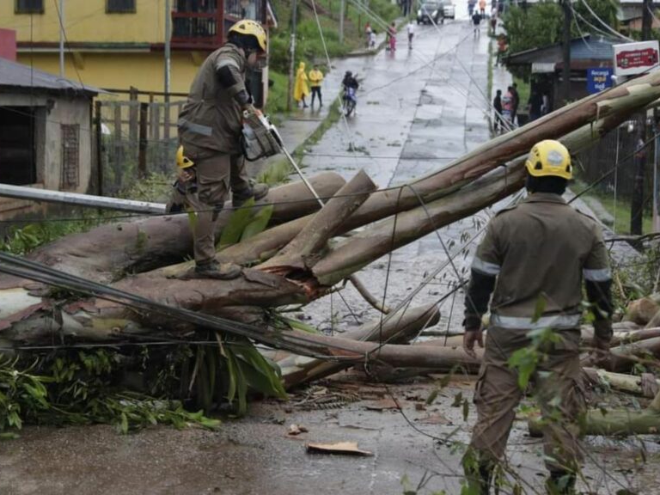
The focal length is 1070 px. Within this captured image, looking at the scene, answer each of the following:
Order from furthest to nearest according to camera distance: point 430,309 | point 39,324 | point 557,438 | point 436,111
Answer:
1. point 436,111
2. point 430,309
3. point 39,324
4. point 557,438

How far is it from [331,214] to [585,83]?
2619 cm

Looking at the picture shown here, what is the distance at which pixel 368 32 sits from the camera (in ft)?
161

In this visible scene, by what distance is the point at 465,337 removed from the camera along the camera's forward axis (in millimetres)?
5432

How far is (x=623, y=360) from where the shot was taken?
7540mm

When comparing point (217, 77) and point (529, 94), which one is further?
point (529, 94)

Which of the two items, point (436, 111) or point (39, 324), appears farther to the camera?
point (436, 111)

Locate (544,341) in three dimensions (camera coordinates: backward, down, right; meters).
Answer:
(-4.09, 0.36, 0.82)

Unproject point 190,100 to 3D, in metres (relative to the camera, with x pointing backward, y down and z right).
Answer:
(-7.13, -0.99, -0.94)

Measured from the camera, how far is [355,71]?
42381mm

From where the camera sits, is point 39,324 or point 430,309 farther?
point 430,309

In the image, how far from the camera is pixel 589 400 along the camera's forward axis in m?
6.14

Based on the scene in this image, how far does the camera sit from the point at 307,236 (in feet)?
23.3

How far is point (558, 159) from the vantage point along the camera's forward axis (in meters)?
5.23

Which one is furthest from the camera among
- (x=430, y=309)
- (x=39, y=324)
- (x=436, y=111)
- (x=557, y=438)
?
(x=436, y=111)

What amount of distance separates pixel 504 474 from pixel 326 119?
3001 centimetres

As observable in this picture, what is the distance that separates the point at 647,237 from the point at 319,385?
3.72 meters

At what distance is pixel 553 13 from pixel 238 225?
29.1 meters

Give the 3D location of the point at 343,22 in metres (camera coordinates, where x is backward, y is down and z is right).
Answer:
(-49.12, -10.35, 0.61)

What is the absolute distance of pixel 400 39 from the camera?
4891 centimetres

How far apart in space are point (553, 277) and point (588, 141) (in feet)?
7.57

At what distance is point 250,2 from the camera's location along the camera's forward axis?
84.9 feet

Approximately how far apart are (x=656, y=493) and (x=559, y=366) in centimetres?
113
